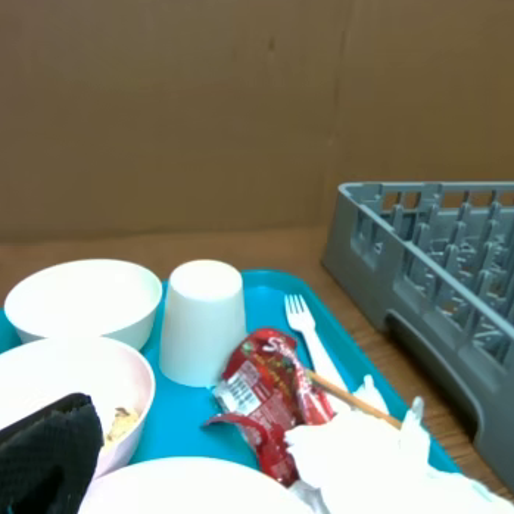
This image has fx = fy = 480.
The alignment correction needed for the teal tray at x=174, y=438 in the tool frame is 11cm left and 20cm down.
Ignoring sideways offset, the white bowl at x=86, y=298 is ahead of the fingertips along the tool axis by 30cm.
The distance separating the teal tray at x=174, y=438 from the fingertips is 29cm.
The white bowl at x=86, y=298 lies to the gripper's left.
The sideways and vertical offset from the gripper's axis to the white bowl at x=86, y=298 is 22cm left and 16cm down.
